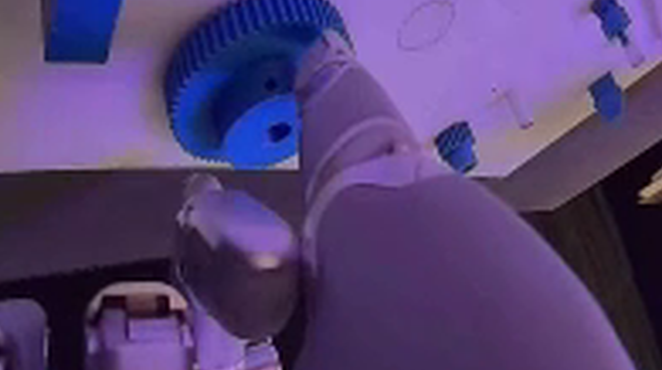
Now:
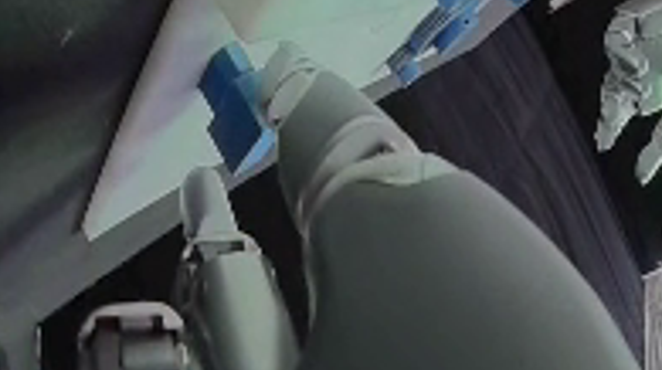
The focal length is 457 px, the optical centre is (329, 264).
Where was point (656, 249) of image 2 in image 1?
out of view
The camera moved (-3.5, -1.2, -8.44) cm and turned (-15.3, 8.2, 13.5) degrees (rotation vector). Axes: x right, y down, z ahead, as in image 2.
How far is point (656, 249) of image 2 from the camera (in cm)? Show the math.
Same point in image 1: out of view, so can't triangulate
Estimated depth ≈ 268.1 cm
